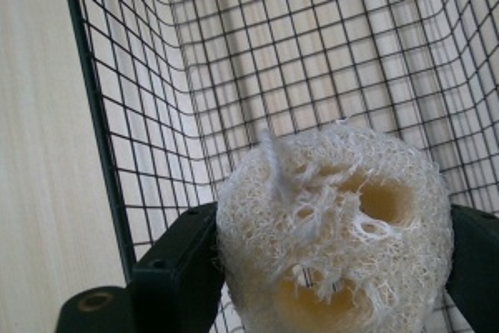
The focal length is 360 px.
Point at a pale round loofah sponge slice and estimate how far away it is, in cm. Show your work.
Location: (335, 220)
Edge pixels: (224, 266), (450, 226)
Apparent span = √((450 - 224)² + (266 - 226)²) = 230 px
True span ≈ 4.9 cm
Distance = focal length · true span / apparent span = 360 · 4.9 / 230 = 7.7 cm
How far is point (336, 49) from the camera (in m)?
0.191
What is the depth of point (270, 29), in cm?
19.5
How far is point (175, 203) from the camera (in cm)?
20.0
